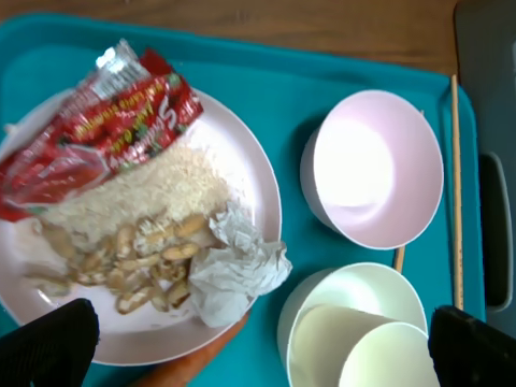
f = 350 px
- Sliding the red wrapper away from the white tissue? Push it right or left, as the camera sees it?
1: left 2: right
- 1: left
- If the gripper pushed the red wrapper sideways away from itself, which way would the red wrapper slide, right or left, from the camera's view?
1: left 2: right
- 1: left
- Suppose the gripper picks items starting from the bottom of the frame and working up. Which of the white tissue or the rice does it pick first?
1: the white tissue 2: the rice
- 1: the white tissue
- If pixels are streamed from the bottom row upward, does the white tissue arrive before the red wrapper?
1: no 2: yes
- 2: yes
